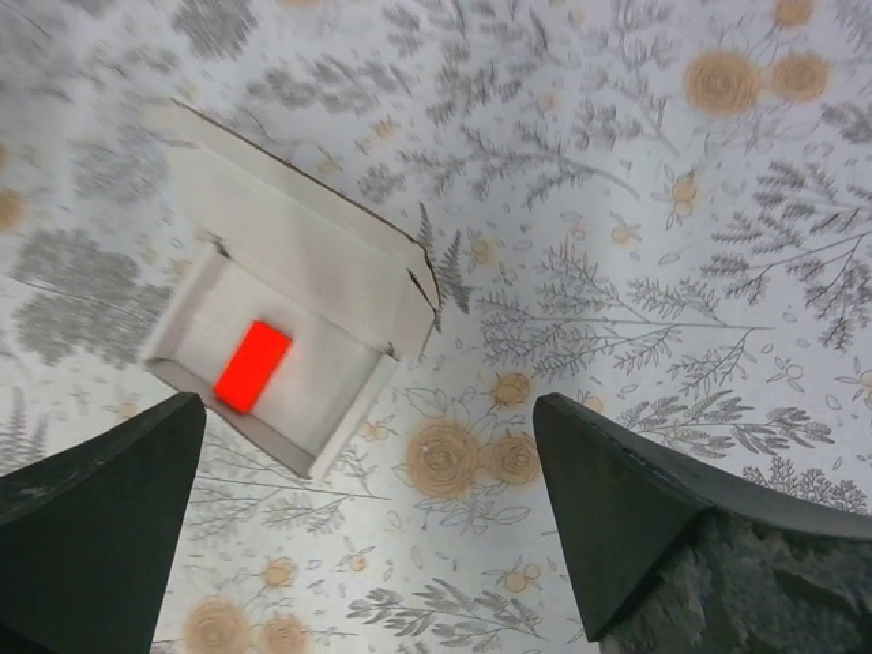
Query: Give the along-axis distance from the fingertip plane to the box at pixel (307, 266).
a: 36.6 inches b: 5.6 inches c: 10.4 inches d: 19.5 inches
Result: b
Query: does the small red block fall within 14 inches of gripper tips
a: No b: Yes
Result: b
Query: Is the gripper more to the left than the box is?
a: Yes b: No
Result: b
